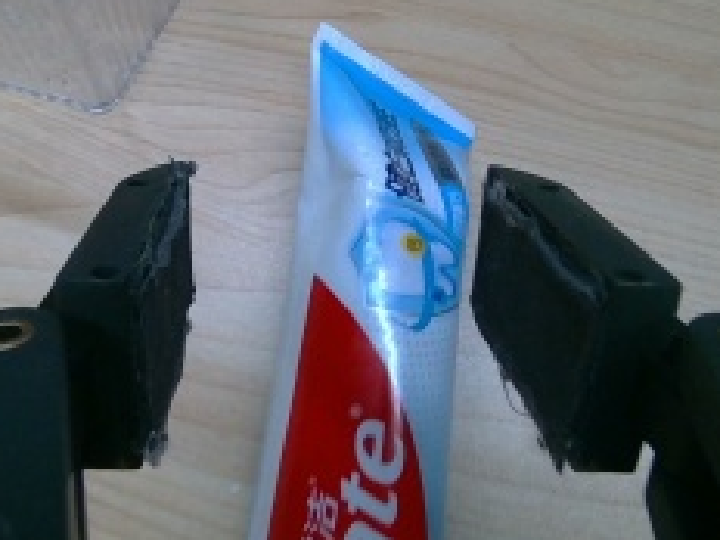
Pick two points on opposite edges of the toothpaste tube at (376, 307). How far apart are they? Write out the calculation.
True span ≈ 3.6 cm
Edge pixels: (289, 296), (456, 318)
Span in the image = √((456 - 289)² + (318 - 296)²) = 168 px
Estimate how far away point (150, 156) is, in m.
0.206
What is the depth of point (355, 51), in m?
0.185
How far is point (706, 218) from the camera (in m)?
0.188
